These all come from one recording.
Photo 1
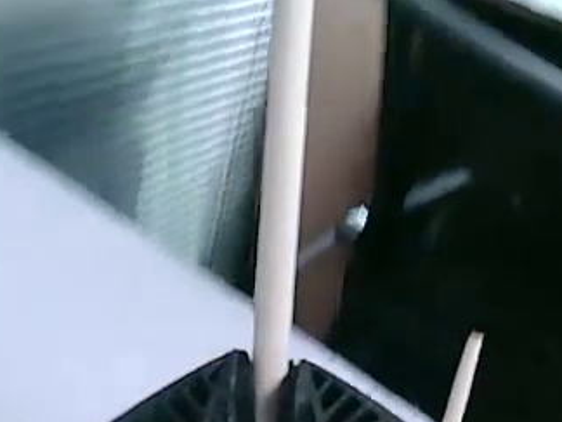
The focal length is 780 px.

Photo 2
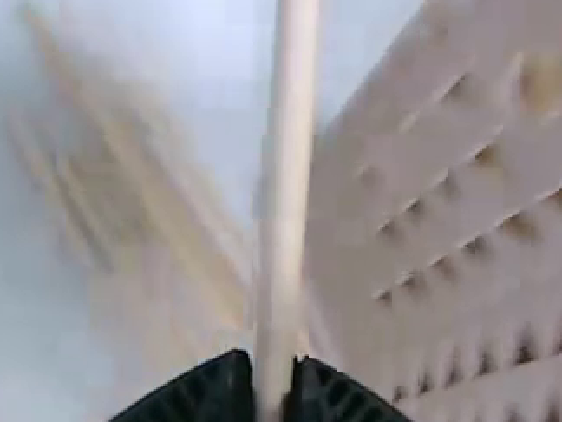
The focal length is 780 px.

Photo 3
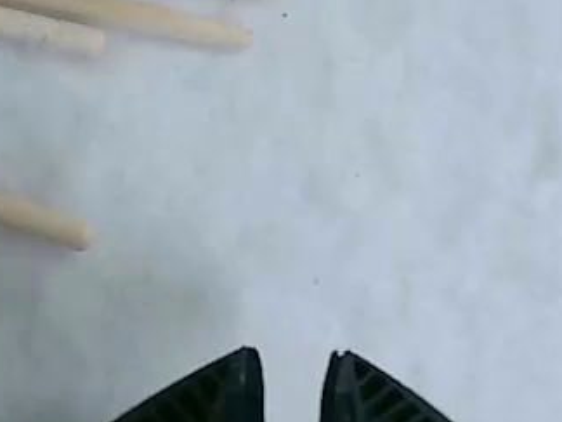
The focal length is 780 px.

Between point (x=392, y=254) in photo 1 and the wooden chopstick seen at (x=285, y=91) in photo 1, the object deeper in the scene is point (x=392, y=254) in photo 1.
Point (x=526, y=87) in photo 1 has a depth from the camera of 51.6 cm.
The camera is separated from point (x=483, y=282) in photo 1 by 67.6 cm.
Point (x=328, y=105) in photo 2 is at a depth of 30.7 cm.
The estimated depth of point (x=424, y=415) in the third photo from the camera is 11.3 cm.
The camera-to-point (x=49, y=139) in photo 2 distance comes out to 27.1 cm.
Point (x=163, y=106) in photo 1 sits 101.6 cm from the camera.
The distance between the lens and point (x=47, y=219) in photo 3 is 19.4 cm.
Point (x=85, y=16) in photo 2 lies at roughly 28.9 cm from the camera.
